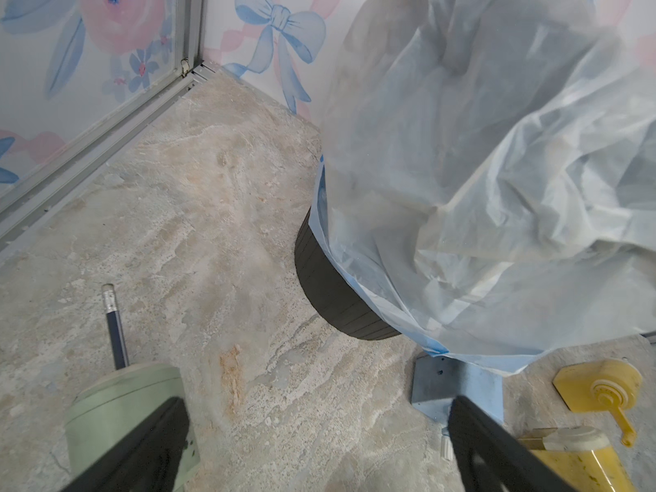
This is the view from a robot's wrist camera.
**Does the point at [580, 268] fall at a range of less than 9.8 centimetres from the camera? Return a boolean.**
false

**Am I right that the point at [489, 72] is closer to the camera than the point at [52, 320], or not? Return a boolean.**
true

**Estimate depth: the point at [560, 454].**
~31.2 centimetres

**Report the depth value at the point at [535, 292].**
~17.4 centimetres

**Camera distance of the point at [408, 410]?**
~30.8 centimetres

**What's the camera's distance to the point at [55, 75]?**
~27.3 centimetres

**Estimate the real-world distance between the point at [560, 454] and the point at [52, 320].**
~51.2 centimetres

